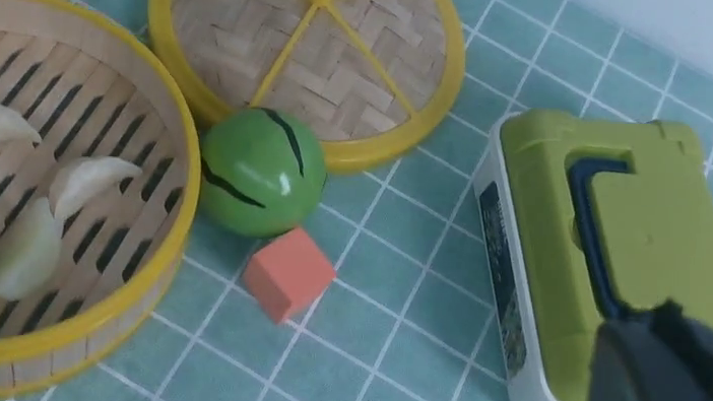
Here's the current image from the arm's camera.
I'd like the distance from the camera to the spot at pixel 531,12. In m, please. 0.720
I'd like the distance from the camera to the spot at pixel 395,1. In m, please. 0.646
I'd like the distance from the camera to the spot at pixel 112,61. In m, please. 0.535
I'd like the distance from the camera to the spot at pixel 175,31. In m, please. 0.580
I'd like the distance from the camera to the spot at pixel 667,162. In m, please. 0.561
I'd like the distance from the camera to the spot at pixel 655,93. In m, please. 0.713
